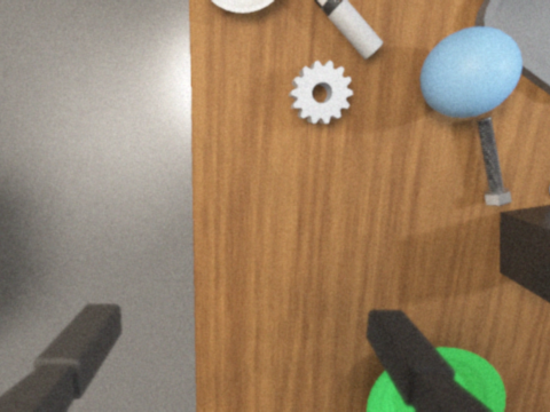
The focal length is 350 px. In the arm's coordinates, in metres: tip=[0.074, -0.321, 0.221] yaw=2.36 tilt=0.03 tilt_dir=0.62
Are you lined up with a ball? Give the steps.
Ball: pixel (470, 72)
Where the gripper would land: (247, 177)
Error right in the image ≈ 0.157 m
Error up in the image ≈ 0.086 m
Image right, in the arm's axes = (cos(yaw), sin(yaw)) = (cos(2.36), sin(2.36)) = (-0.710, 0.704)
Image up, in the arm's axes = (-sin(yaw), cos(yaw)) = (-0.704, -0.710)
Move = error right × image right + error up × image up = 0.157 × (-0.710, 0.704) + 0.086 × (-0.704, -0.710) = (-0.172, 0.049) m
New position = tip + move = (0.074, -0.321) + (-0.172, 0.049) = (-0.098, -0.272) m
Length of the move = √((-0.172)² + 0.049²) = 0.179 m
Lined up (within 0.02 m)? 0.179 ≥ 0.02, so no
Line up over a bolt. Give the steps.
Bolt: pixel (492, 165)
Where the gripper would land: (247, 177)
Error right in the image ≈ 0.216 m
Error up in the image ≈ 0.016 m
Image right, in the arm's axes = (cos(yaw), sin(yaw)) = (cos(2.36), sin(2.36)) = (-0.710, 0.704)
Image up, in the arm's axes = (-sin(yaw), cos(yaw)) = (-0.704, -0.710)
Move = error right × image right + error up × image up = 0.216 × (-0.710, 0.704) + 0.016 × (-0.704, -0.710) = (-0.165, 0.141) m
New position = tip + move = (0.074, -0.321) + (-0.165, 0.141) = (-0.091, -0.180) m
Length of the move = √((-0.165)² + 0.141²) = 0.217 m
Lined up before moving (within 0.02 m)? 0.217 ≥ 0.02, so no
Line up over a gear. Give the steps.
Gear: pixel (332, 93)
Where the gripper would land: (247, 177)
Error right in the image ≈ 0.070 m
Error up in the image ≈ 0.075 m
Image right, in the arm's axes = (cos(yaw), sin(yaw)) = (cos(2.36), sin(2.36)) = (-0.710, 0.704)
Image up, in the arm's axes = (-sin(yaw), cos(yaw)) = (-0.704, -0.710)
Move = error right × image right + error up × image up = 0.070 × (-0.710, 0.704) + 0.075 × (-0.704, -0.710) = (-0.102, -0.004) m
New position = tip + move = (0.074, -0.321) + (-0.102, -0.004) = (-0.028, -0.325) m
Length of the move = √((-0.102)² + (-0.004)²) = 0.102 m
Lined up before moving (within 0.02 m)? 0.102 ≥ 0.02, so no
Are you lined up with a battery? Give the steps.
Battery: pixel (351, 25)
Where the gripper would land: (247, 177)
Error right in the image ≈ 0.082 m
Error up in the image ≈ 0.128 m
Image right, in the arm's axes = (cos(yaw), sin(yaw)) = (cos(2.36), sin(2.36)) = (-0.710, 0.704)
Image up, in the arm's axes = (-sin(yaw), cos(yaw)) = (-0.704, -0.710)
Move = error right × image right + error up × image up = 0.082 × (-0.710, 0.704) + 0.128 × (-0.704, -0.710) = (-0.148, -0.033) m
New position = tip + move = (0.074, -0.321) + (-0.148, -0.033) = (-0.074, -0.354) m
Length of the move = √((-0.148)² + (-0.033)²) = 0.152 m
Lined up (within 0.02 m)? 0.152 ≥ 0.02, so no
